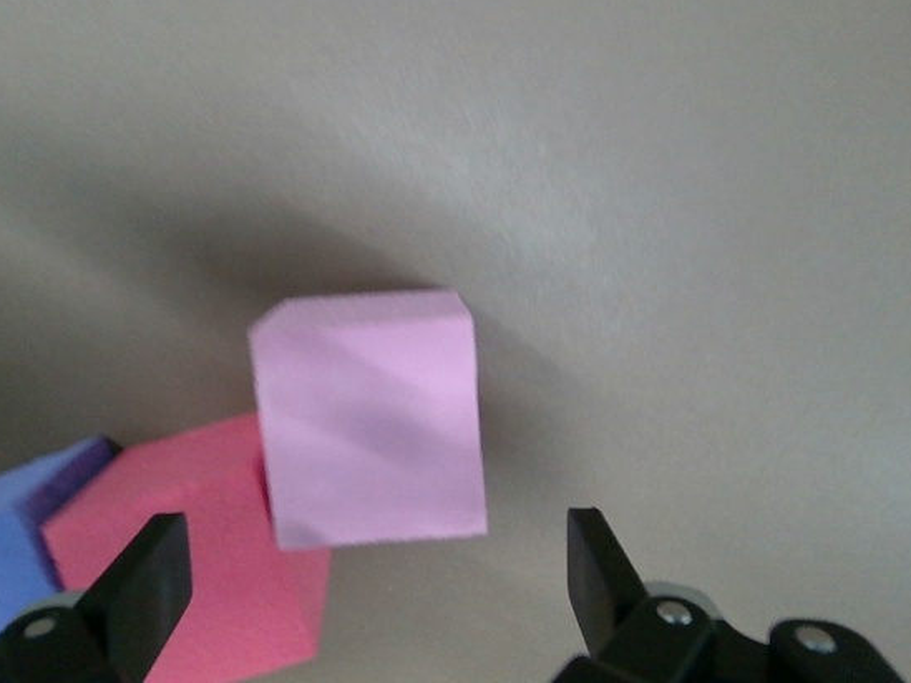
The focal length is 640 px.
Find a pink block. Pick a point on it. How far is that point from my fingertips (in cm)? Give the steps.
Where the fingertips would meet: at (380, 521), depth ≈ 16.4 cm
Pink block: at (364, 377), depth ≈ 16.9 cm
Forward = object depth - fingertip depth = 16.9 - 16.4 = 0.5 cm
Right of the fingertips ≈ -0.4 cm
Down from the fingertips ≈ -3.6 cm
Distance = √(forward² + right² + down²) = √(0.5² + (-0.4)² + (-3.6)²) = 3.7 cm
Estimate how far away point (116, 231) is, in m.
0.219
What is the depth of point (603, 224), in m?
0.228
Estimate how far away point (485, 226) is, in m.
0.226
